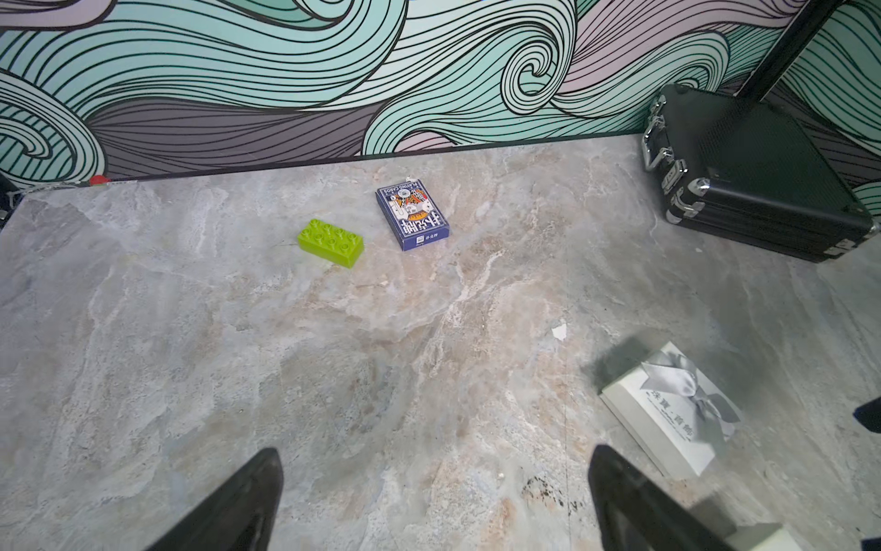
### The green brick located at (331, 241): left or right of the hand?
left

### Do we move right or left to line up with the card pack located at (412, 216)?
left

### By how much should the gripper move forward to bring its tips level with the card pack located at (412, 216)?
298 millimetres

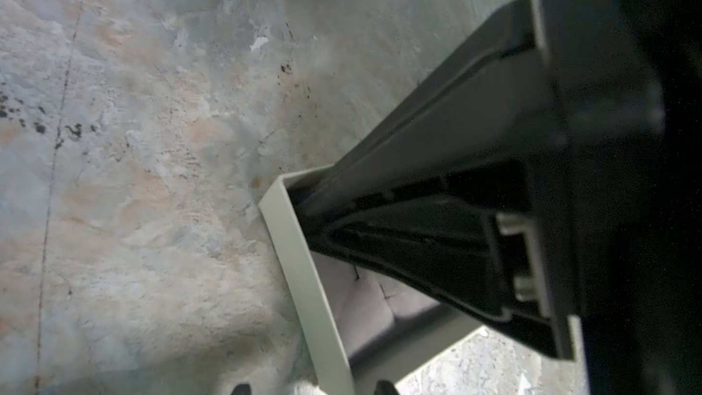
### By how much should the gripper move forward to bring its tips level with the open white jewelry box located at (306, 278)?
28 millimetres

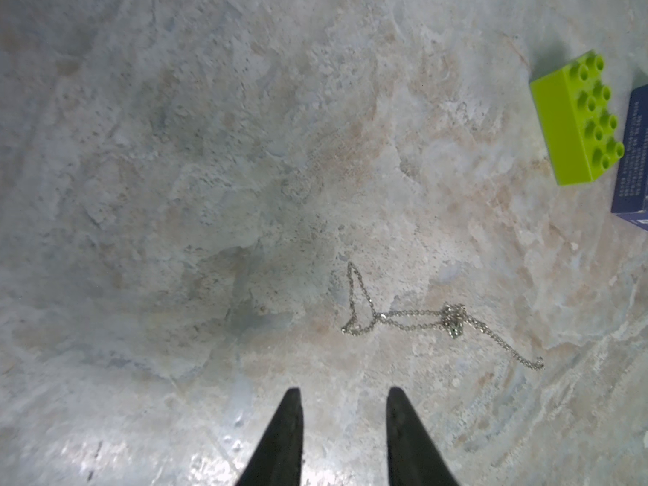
### By how much should the gripper move forward to bring its tips level with the green brick located at (573, 120)?
111 millimetres

